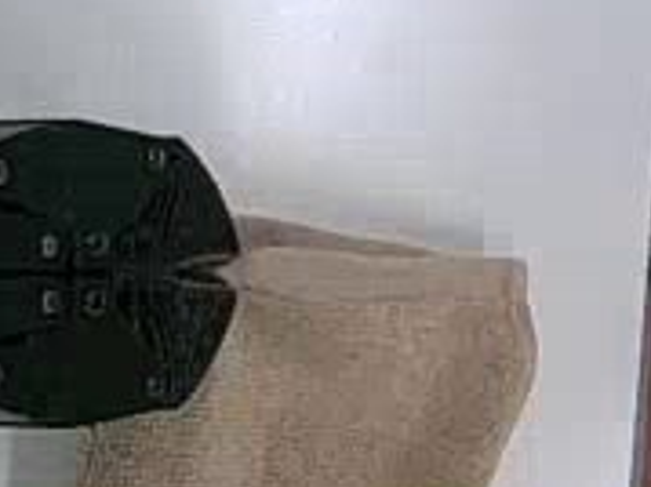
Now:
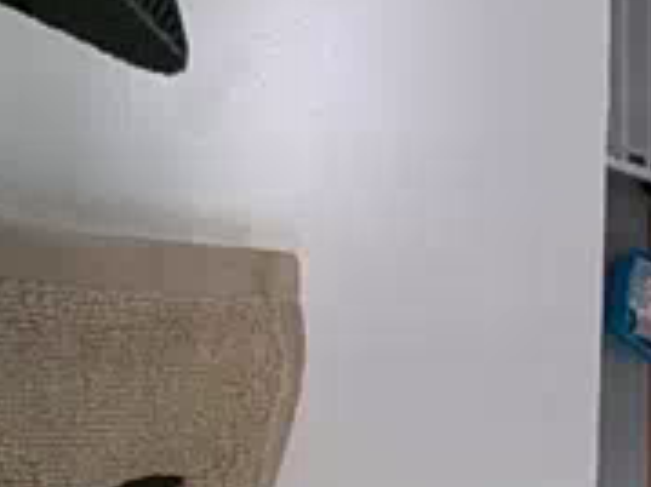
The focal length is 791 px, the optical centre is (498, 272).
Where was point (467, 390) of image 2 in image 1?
[527, 253]
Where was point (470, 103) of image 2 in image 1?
out of view
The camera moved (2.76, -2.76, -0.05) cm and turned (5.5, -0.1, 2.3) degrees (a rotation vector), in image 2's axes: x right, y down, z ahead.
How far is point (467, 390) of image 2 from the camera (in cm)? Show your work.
In image 1: (527, 253)
Lens distortion: small
Without the rotation = (527, 253) rotated by (-5.5, 0.1, -2.3) degrees = (529, 328)
Parallax in x = 529 − 467 = 62 px
Pixels from centre = 529 − 498 = 31 px
Depth = (focal length × move right − pixels from centre × move ahead) ÷ parallax = (791 × 2.76 − 31 × (-0.05)) ÷ 62 = (2183.16 − (-1.55)) ÷ 62 = 2184.71 ÷ 62 = 35.2 cm
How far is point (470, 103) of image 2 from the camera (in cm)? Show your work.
In image 1: out of view, so can't triangulate
Depth by eye ≈ 35.5 cm
